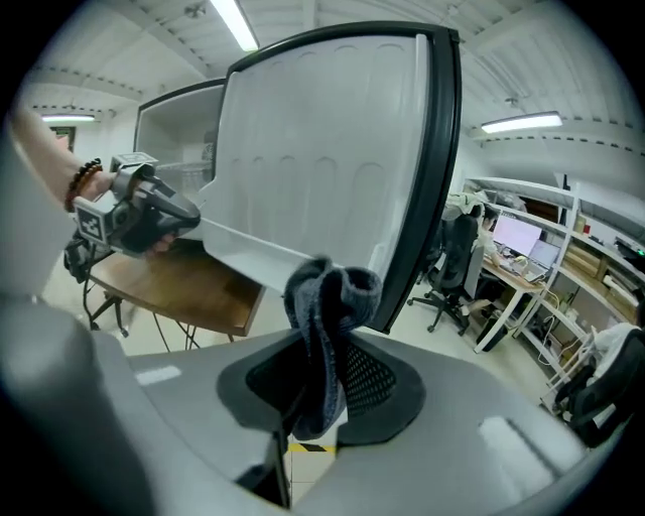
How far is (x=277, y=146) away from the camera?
0.189 m

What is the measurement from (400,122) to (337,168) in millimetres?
86

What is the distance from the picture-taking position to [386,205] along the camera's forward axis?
0.154m

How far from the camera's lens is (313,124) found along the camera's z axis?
15.6 centimetres

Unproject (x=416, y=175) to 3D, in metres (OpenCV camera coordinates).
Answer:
(0.091, -0.079, 0.128)

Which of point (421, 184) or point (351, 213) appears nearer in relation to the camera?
point (421, 184)

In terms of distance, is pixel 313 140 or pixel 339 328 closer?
pixel 339 328

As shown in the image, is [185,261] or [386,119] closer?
[386,119]

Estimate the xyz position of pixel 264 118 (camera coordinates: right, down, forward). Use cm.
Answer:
(-9.6, -21.6, 18.2)

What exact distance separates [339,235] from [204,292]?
0.321 meters

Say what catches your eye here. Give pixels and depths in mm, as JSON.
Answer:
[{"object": "cloth", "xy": [329, 302], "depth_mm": 84}]

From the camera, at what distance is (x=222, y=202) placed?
0.863 ft

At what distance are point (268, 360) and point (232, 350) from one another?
1.9cm

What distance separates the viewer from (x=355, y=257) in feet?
0.628

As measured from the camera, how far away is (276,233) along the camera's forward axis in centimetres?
23.9

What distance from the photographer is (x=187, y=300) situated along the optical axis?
0.850 feet

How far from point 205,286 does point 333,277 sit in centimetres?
35.6

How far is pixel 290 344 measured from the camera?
77 millimetres
